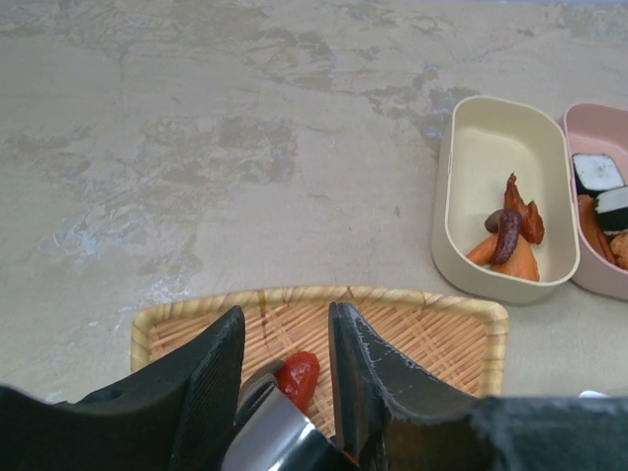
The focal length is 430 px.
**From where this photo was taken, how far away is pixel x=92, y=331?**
Roughly 0.292 meters.

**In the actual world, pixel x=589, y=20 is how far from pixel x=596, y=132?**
Roughly 0.243 meters.

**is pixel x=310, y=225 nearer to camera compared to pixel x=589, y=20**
Yes.

